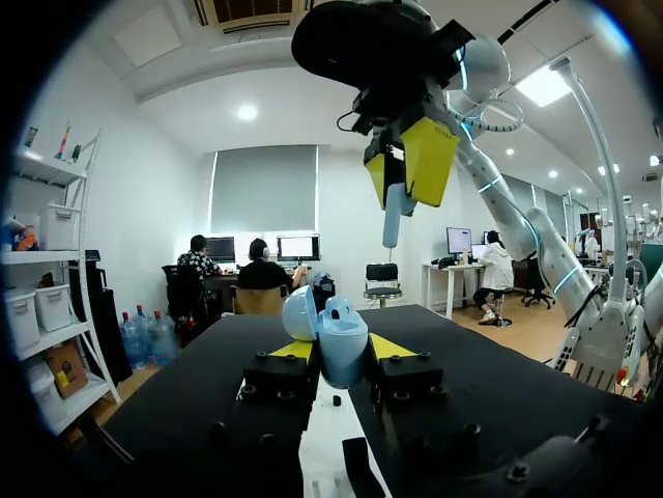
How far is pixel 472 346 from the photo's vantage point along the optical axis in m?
0.37

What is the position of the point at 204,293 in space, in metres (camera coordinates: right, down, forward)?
(-1.266, 0.368, 1.703)

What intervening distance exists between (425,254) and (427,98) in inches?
117.97

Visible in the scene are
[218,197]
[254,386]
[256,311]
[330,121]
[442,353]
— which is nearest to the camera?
[254,386]

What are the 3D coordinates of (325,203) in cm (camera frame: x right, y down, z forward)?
(-22.0, -66.5, 290.2)

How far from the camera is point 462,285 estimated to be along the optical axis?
2936 mm

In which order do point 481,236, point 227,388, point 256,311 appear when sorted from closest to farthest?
point 227,388 < point 256,311 < point 481,236

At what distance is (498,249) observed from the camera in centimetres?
203.9

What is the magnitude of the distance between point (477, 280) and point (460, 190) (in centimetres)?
146.8

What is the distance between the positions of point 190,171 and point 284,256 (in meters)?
1.89

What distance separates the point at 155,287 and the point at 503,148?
4.90 meters

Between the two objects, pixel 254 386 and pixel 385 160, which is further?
pixel 385 160

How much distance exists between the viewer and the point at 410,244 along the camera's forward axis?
2.98 metres

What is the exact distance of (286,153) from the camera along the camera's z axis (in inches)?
111.23

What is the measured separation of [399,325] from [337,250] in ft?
7.80

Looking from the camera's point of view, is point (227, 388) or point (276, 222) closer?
point (227, 388)

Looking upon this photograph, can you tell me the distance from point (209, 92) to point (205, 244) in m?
1.50

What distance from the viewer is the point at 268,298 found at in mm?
1539

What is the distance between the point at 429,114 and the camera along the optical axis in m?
0.08

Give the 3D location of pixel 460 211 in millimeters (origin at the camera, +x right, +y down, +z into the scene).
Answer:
(1831, -648, 2986)

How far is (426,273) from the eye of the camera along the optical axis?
2802 millimetres

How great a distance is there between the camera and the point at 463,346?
37.5cm

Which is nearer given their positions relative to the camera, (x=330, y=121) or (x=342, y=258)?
(x=330, y=121)
